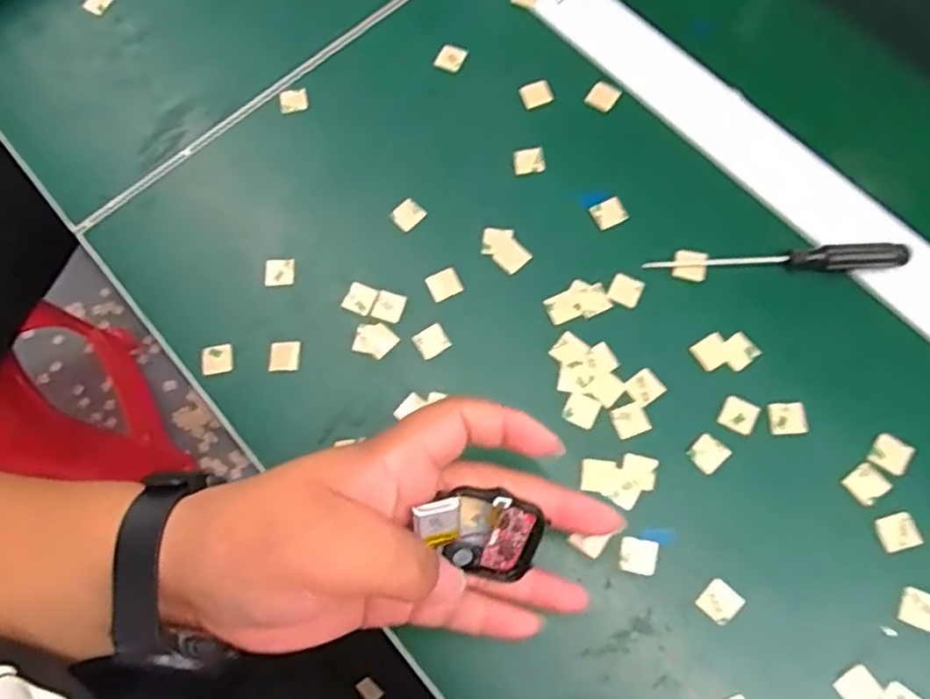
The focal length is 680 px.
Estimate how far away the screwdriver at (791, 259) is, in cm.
35.8
